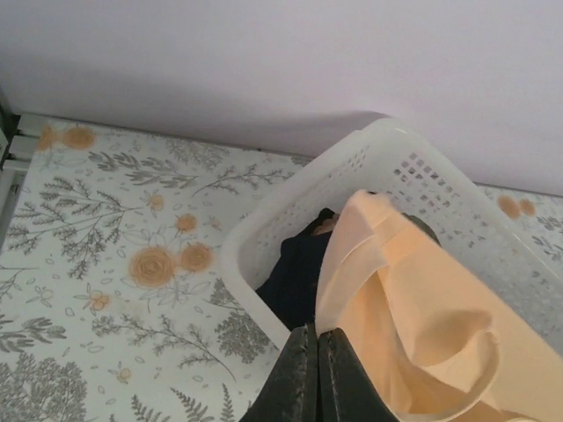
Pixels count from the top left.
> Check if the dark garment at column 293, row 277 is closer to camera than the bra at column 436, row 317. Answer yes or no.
no
